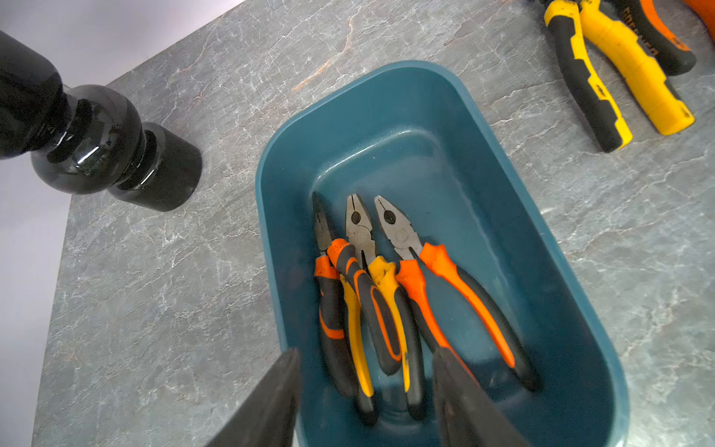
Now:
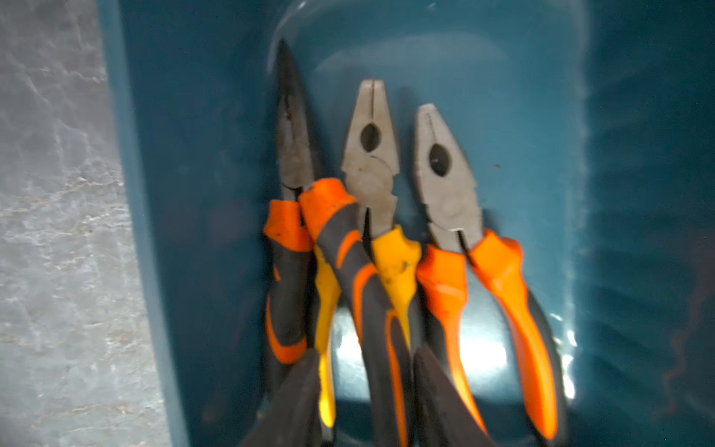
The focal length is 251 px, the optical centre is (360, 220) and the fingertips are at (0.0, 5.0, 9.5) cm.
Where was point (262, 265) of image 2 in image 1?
[315, 296]
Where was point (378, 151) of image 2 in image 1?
[360, 222]
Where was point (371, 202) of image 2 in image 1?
[363, 247]
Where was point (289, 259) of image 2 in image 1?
[327, 283]
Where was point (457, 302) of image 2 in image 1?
[418, 284]
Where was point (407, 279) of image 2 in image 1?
[390, 280]
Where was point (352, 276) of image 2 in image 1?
[352, 275]
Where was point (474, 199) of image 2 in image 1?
[412, 229]
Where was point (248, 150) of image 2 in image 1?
[304, 240]
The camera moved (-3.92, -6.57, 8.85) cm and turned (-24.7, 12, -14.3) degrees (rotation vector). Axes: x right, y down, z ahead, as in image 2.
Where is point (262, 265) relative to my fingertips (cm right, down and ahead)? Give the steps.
Same point in image 1: (315, 296)
Lens distortion: small
With the camera's turn undone = (315, 296) rotated by (24.7, -12, 14.3) degrees = (255, 166)
Shift in y = 166 - 265 = -99 px
Pixels from centre = 166 - 220 = -54 px
Depth = (focal length * move down - pixels from centre * move ahead) / shift = (251 * (-6.57) - (-54) * 8.85) / (-99) = (-1649.07 - (-477.9)) / (-99) = -1171.17 / (-99) = 11.8 cm
Right of the camera = (x - centre x) * depth / focal length = (262 - 360) * 11.8 / 251 = -4.6 cm
Down from the camera = (y - centre y) * depth / focal length = (265 - 220) * 11.8 / 251 = 2.1 cm
From the fingertips = (right, down, depth) - fingertips = (-4.6, 2.1, 11.8) - (0.0, 5.0, 9.5) = (-4.6, -2.9, 2.3) cm
Would the fingertips close on that exact spot? no
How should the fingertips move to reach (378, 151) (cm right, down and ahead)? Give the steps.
Same point in image 1: (360, 222)
Lens distortion: small
With the camera's turn undone = (360, 222) rotated by (24.7, -12, 14.3) degrees = (318, 99)
Shift in x = 318 - 378 = -60 px
Pixels from centre = 318 - 360 = -42 px
Depth = (focal length * move right - pixels from centre * move ahead) / shift = (251 * (-3.92) - (-42) * 8.85) / (-60) = (-983.92 - (-371.7)) / (-60) = -612.22 / (-60) = 10.2 cm
Right of the camera ~ 0.7 cm
Down from the camera ~ -2.6 cm
From the fingertips = (right, down, depth) - fingertips = (0.7, -2.6, 10.2) - (0.0, 5.0, 9.5) = (0.7, -7.6, 0.7) cm
Would the fingertips close on that exact spot? no
